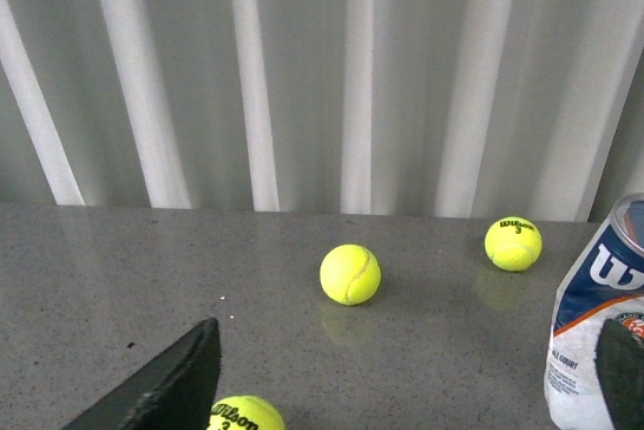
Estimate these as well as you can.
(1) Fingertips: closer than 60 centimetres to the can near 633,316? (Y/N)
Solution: Y
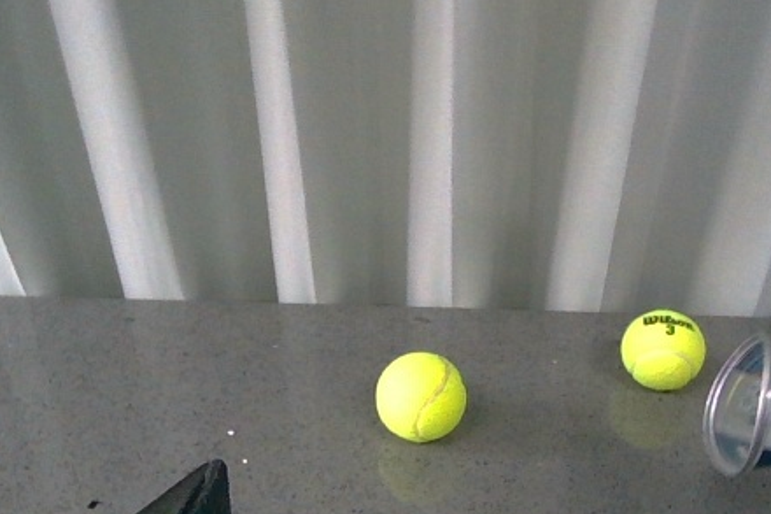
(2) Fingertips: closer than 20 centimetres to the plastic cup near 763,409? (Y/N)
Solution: N
